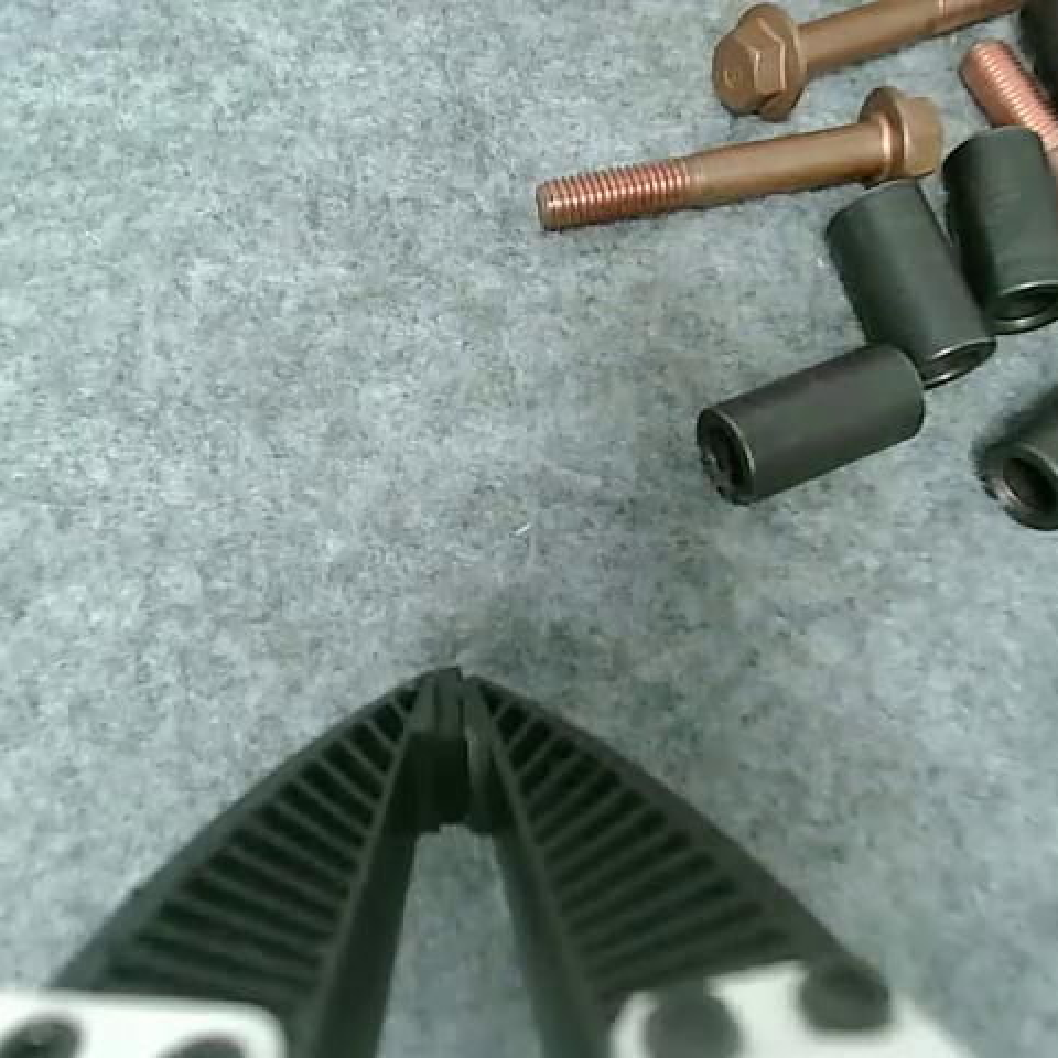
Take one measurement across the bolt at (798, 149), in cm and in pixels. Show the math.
Physical size ~ 7.6 cm
Edge pixels: (537, 195), (940, 125)
Size in pixels = sqrt((940 - 537)**2 + (195 - 125)**2) = 409 px
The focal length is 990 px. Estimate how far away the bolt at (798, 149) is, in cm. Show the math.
Distance from the camera = focal length * physical size / size in pixels = 990 * 7.6 / 409 = 18.4 cm
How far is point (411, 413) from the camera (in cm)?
17.7
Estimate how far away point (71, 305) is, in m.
0.18
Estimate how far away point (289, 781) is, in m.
0.11
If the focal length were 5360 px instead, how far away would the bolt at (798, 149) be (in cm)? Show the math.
Distance from the camera = focal length * physical size / size in pixels = 5360 * 7.6 / 409 = 99.6 cm
